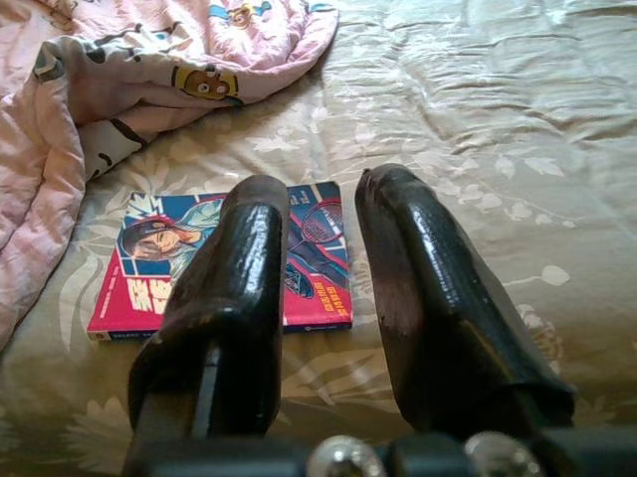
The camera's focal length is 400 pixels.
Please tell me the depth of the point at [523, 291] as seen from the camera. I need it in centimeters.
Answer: 33.1 cm
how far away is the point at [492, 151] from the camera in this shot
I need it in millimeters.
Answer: 451 mm
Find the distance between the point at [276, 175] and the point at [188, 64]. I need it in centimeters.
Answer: 15.5 cm
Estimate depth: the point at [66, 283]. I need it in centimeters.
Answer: 34.2 cm
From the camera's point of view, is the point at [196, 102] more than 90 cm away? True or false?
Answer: false
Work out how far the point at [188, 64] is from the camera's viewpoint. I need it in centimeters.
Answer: 43.5 cm
